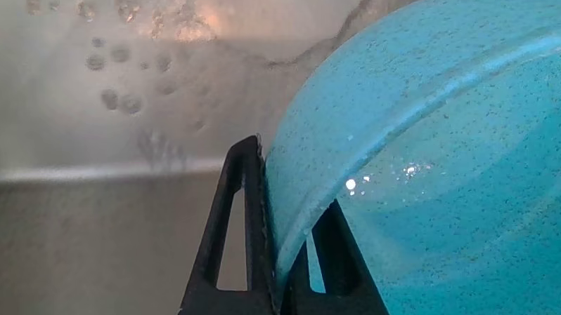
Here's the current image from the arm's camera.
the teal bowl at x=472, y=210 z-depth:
165 mm
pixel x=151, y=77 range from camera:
381 mm
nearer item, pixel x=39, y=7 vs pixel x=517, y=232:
Pixel x=517, y=232
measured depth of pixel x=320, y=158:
87 mm
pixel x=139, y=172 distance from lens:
399 mm
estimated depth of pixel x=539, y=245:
160 mm
